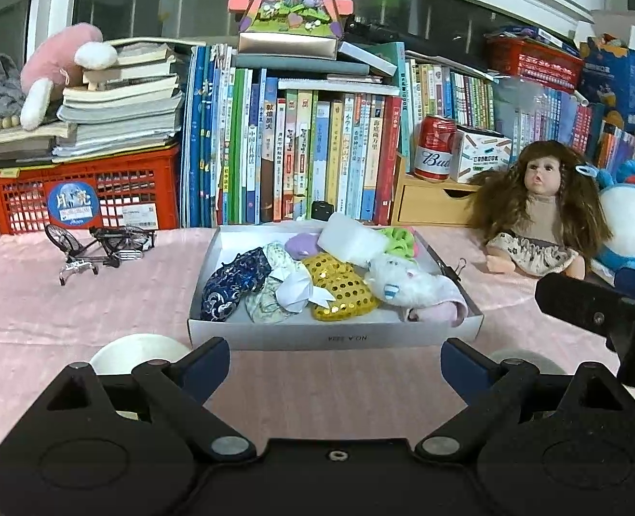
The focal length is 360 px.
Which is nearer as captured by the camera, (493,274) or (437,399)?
(437,399)

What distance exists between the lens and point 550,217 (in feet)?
1.63

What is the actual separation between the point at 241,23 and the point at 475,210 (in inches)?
21.74

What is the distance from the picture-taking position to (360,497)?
4.7 centimetres

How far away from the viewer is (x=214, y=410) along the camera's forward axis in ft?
0.89

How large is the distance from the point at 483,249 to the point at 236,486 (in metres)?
0.60

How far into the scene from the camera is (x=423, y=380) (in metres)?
0.31

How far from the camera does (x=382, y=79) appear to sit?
57.2cm

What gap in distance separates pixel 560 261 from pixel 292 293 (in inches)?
16.81

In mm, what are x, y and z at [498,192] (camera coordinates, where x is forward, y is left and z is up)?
(559, -311, 114)

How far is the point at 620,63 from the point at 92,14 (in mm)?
1230

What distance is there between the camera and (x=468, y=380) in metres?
0.11

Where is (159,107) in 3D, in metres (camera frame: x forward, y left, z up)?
(0.451, 0.230, 0.215)

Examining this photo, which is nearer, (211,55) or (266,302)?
(266,302)

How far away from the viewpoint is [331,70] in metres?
0.53

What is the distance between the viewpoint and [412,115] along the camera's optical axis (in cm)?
61.6

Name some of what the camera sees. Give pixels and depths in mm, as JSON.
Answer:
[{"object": "dark blue patterned pouch", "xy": [234, 283], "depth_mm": 335}, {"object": "shallow white box", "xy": [331, 334], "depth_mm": 334}, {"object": "gold sequin pouch", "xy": [340, 283], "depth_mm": 385}, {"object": "red crate", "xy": [85, 192], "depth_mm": 492}, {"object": "white plush toy", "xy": [405, 281], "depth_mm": 357}, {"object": "brown-haired doll", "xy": [540, 211], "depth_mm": 504}]

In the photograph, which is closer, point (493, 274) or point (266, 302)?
point (266, 302)
